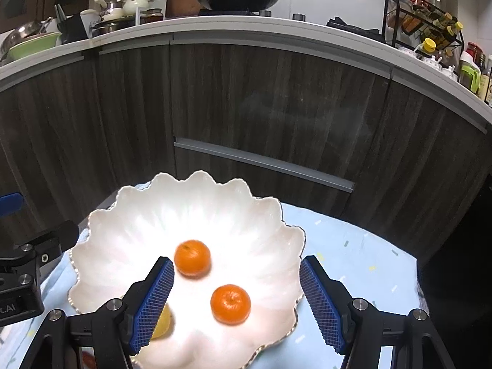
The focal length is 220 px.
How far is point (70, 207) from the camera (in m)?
0.74
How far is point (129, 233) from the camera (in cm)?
29.5
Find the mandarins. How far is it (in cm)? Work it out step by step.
Position in the image: (192, 257)
Edges: (192, 239), (192, 279)
Size in the image = 279 - 239 = 40 px
True size ~ 5.0 cm
Distance from the camera = focal length * true size / size in the image = 220 * 5.0 / 40 = 27.5 cm
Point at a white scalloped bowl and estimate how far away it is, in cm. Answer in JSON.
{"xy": [132, 226], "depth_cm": 30.0}
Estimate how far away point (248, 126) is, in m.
0.59
